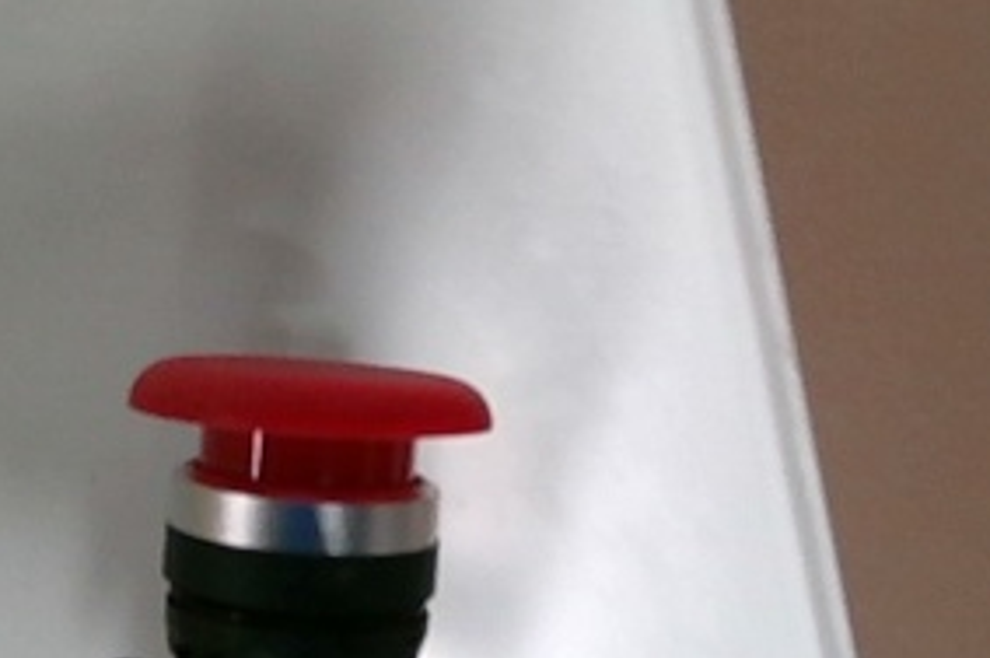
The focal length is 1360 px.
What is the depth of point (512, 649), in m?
0.225
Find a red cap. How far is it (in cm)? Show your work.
Location: (320, 432)
Edge pixels: (307, 499), (313, 363)
Apparent size = sqrt((313 - 307)^2 + (499 - 363)^2) = 136 px
Actual size ≈ 1.5 cm
Depth = focal length * actual size / apparent size = 1360 * 1.5 / 136 = 15.0 cm
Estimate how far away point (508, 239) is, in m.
0.226
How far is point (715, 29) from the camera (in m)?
0.351
